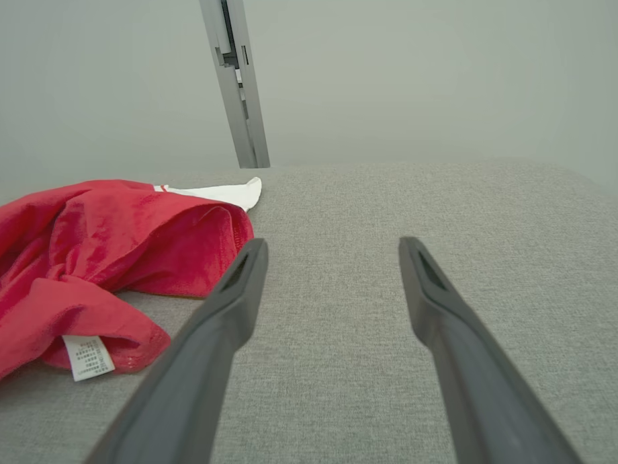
Grasp planning: width of the white care label?
Around 2.4 centimetres

For this image, determine the depth of the white care label.
Around 20.3 centimetres

Could you estimate how far the white cloth is from the camera?
Around 37.2 centimetres

